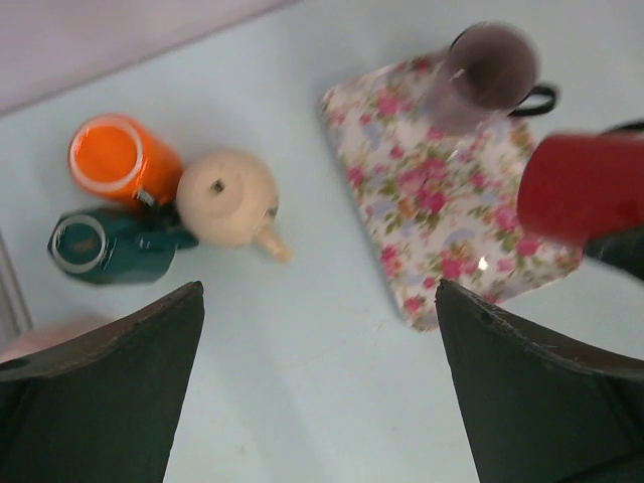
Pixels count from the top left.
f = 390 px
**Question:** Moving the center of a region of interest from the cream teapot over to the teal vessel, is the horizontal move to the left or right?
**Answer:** Left

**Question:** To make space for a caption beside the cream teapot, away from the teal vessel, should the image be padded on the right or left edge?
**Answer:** Right

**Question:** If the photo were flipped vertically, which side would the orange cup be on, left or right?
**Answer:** Left

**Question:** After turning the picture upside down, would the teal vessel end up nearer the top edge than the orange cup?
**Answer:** Yes

